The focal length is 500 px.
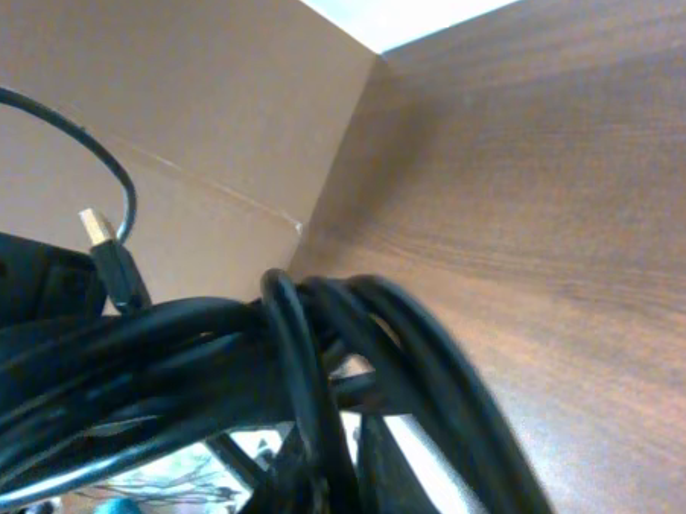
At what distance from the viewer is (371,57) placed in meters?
1.061

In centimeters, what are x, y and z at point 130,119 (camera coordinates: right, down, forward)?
(-37.3, -24.1, 86.1)

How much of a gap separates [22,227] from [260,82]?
0.492m

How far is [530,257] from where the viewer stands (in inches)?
21.58

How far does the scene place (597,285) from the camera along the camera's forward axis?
47.2 cm

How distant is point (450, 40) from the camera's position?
2.795ft

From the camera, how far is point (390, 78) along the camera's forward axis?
3.238 feet

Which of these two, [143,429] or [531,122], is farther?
[531,122]

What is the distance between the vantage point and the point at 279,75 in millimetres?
975

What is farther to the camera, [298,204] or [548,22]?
[298,204]

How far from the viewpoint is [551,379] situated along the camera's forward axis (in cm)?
47.6

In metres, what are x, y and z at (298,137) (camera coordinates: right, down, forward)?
(-0.090, -0.244, 1.010)

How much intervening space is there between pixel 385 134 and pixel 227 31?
1.159ft

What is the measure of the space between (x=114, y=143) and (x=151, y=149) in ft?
0.197

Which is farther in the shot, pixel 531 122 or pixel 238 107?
pixel 238 107

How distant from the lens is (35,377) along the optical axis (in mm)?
94

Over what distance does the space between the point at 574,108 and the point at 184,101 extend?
658mm

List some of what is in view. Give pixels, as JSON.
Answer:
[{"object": "USB plug", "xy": [104, 231]}]
